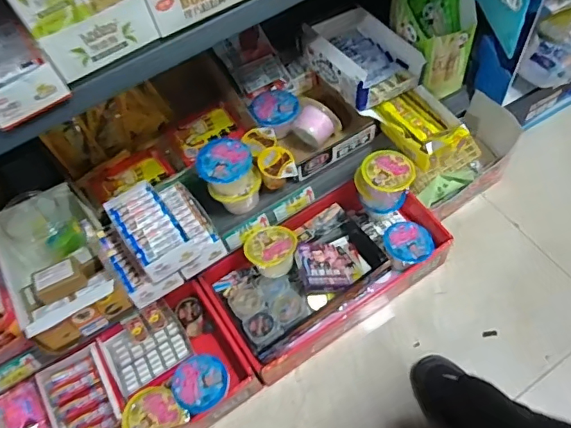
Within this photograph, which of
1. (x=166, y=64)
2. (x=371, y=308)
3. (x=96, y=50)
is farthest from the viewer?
(x=371, y=308)

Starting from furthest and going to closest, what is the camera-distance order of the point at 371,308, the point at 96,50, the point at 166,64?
the point at 371,308, the point at 166,64, the point at 96,50

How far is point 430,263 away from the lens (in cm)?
93.5

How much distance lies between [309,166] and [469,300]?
1.411ft

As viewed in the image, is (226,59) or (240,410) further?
(226,59)

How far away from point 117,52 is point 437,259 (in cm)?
67.4

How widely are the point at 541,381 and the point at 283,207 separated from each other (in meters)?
0.59

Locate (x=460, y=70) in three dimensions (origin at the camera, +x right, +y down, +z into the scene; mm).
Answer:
(359, -293, 983)

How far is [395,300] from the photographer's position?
977 mm

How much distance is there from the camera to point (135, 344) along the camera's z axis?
899 mm

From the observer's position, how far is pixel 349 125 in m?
0.98

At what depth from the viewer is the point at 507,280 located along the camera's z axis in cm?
96.6

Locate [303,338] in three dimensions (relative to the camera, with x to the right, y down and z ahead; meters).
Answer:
(0.033, 0.230, 0.874)

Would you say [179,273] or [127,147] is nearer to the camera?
[179,273]

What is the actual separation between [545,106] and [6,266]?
1198mm

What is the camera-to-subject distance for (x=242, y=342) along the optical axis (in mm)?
860

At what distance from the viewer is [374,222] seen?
1018mm

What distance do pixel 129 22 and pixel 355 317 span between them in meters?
0.62

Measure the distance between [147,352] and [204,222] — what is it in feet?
0.87

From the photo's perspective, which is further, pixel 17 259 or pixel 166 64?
pixel 17 259

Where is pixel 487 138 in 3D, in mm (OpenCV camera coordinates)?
(456, -171, 1069)

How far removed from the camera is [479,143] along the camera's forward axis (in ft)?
3.59

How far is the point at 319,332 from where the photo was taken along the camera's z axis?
35.11 inches
